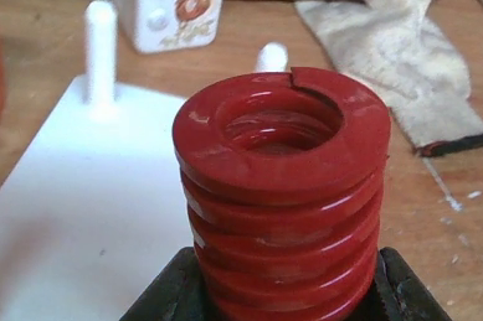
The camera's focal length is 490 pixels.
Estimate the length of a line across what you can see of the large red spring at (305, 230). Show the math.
Physical size ≈ 2.8 cm
Endpoints: (191, 230), (378, 230)
Apparent size = 378 - 191 = 187 px
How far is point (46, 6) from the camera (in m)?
0.325
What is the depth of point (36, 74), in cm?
27.8
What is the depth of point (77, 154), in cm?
22.5
